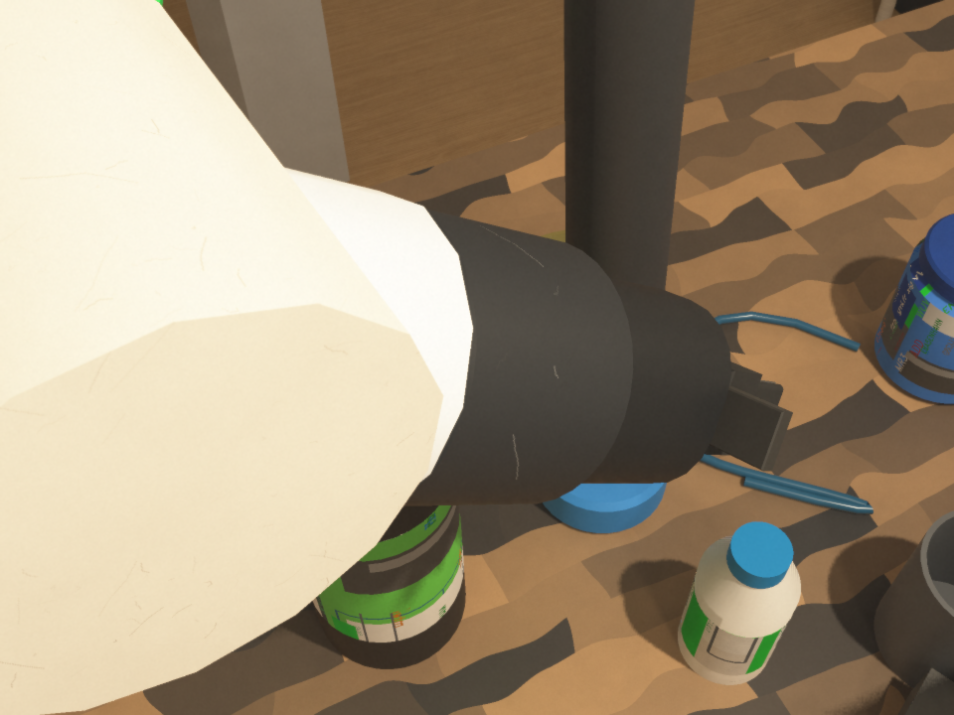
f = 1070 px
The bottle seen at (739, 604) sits 53.1 cm from the camera.
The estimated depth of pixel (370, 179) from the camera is 196.3 cm.
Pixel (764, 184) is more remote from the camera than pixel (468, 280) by 59.6 cm.
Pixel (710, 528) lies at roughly 65.7 cm from the camera.
